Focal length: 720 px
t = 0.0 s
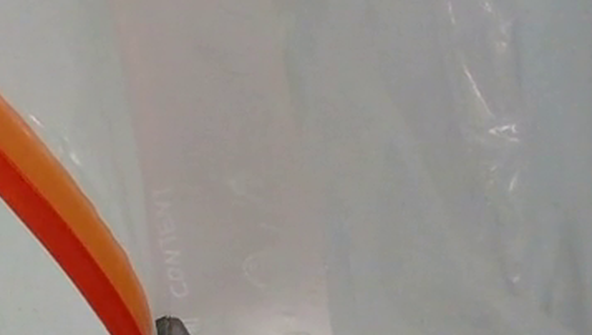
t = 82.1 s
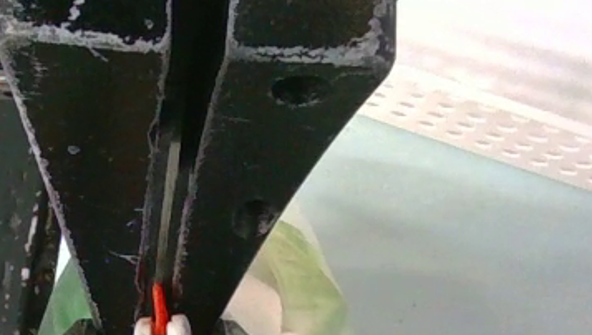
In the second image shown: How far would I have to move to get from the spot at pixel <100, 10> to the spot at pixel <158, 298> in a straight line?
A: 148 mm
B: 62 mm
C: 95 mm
B
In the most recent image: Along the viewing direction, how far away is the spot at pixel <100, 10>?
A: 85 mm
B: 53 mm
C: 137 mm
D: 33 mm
A
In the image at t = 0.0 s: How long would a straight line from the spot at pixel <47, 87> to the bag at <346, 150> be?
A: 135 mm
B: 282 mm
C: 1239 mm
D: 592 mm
A
